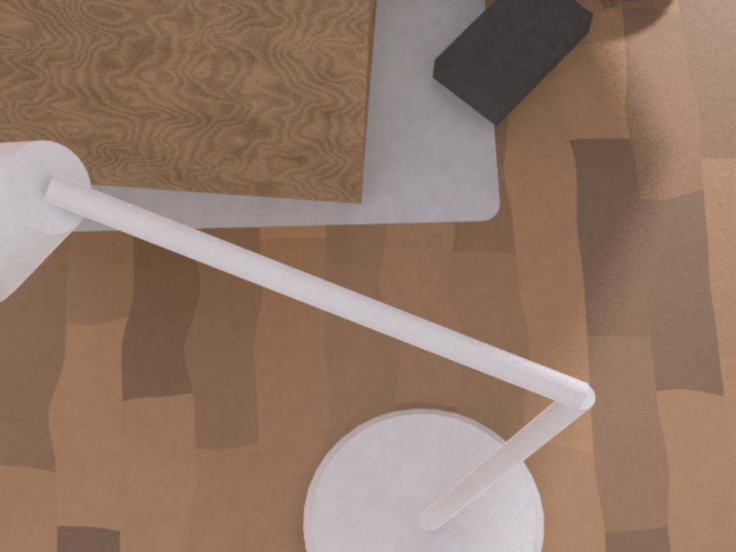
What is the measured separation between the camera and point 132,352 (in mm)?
1108

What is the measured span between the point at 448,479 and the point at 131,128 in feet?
0.88

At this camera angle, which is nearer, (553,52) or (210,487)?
(210,487)

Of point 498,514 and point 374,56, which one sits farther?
point 374,56

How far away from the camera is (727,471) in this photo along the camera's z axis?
1086 mm

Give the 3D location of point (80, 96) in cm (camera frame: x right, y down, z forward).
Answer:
(-15.9, -9.9, 105.5)

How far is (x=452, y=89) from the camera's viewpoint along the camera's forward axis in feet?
3.87

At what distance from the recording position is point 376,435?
107.1 centimetres

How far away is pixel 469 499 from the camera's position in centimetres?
98.3

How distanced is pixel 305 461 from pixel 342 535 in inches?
2.20

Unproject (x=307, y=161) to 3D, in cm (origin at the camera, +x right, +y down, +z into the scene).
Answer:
(-3.5, -6.6, 110.5)

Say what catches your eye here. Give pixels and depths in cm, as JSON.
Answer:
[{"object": "nut", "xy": [608, 7], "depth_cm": 120.7}]

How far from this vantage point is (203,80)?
102.9 cm

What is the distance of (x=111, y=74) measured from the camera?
103.0 cm

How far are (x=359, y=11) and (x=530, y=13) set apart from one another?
25.1cm

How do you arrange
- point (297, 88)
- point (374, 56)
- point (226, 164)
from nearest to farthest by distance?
1. point (297, 88)
2. point (226, 164)
3. point (374, 56)

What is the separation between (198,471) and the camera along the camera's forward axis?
1.08 m

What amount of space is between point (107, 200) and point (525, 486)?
0.36 m
